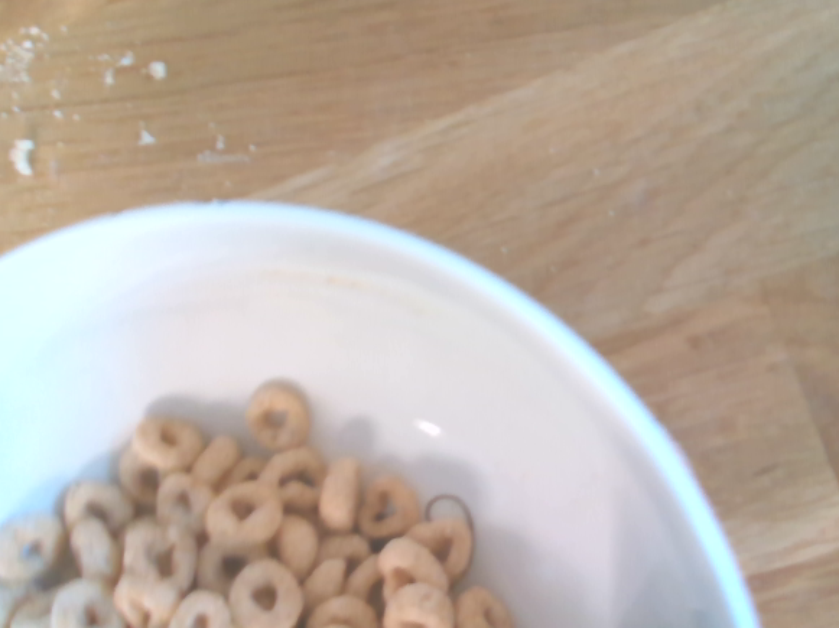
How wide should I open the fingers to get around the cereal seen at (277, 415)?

0.012 m

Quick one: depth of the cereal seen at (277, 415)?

0.161 m

